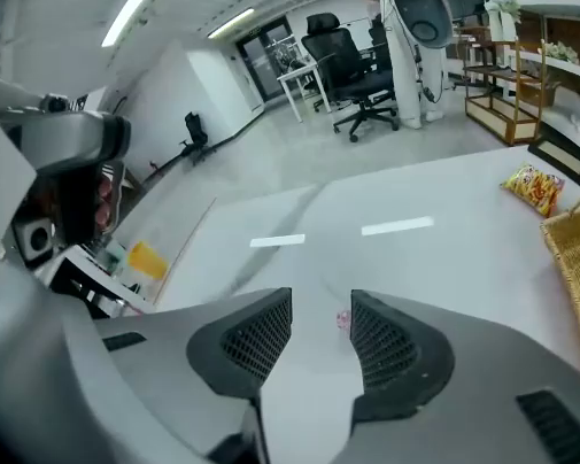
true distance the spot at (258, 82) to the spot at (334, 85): 5.20 m
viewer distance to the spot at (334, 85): 1.12 m
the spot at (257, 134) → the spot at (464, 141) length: 3.17 m
